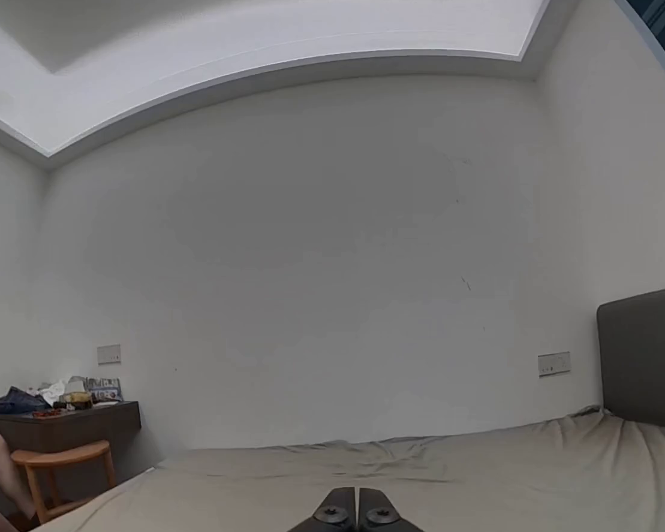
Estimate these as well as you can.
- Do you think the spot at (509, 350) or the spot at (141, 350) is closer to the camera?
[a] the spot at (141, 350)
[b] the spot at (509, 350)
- [b] the spot at (509, 350)
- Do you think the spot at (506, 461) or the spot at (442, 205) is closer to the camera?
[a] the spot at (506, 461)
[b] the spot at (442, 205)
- [a] the spot at (506, 461)
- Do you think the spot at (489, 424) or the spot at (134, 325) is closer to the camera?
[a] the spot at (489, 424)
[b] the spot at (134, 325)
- [a] the spot at (489, 424)
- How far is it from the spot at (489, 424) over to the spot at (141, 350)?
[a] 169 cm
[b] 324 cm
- [a] 169 cm
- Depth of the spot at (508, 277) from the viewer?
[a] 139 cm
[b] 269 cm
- [a] 139 cm
